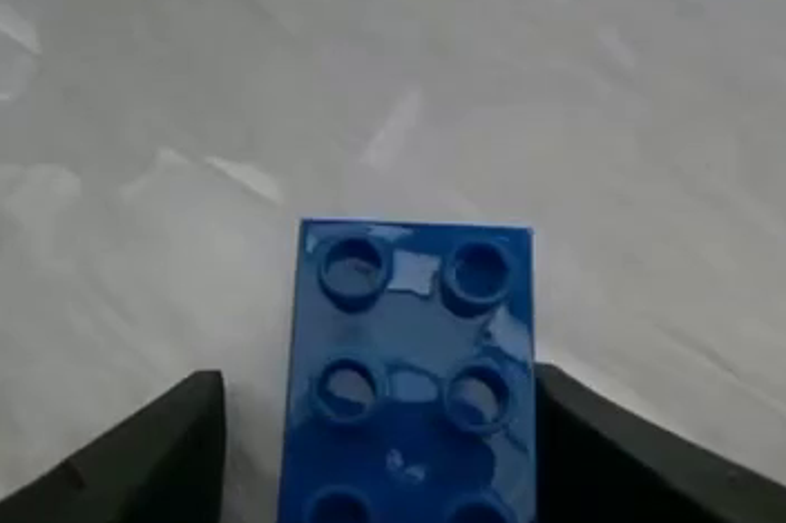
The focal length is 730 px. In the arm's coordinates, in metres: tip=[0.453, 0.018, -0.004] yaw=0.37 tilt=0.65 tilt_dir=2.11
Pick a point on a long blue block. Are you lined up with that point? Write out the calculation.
Long blue block: pixel (407, 434)
Spot straight below the gripper: (383, 404)
Gap right in the picture ≈ 0.003 m
Gap up in the picture ≈ -0.006 m
Picture right, in the arm's axes = (cos(yaw), sin(yaw)) = (cos(0.37), sin(0.37)) = (0.932, 0.362)
Picture up, in the arm's axes = (-sin(yaw), cos(yaw)) = (-0.362, 0.932)
Move = gap right × picture right + gap up × picture up = 0.003 × (0.932, 0.362) + (-0.006) × (-0.362, 0.932) = (0.005, -0.005) m
Target = tip + move = (0.453, 0.018) + (0.005, -0.005) = (0.458, 0.013) m
Length of the move = √(0.005² + (-0.005)²) = 0.007 m
Lined up (within 0.02 m)? 0.007 < 0.02, so yes
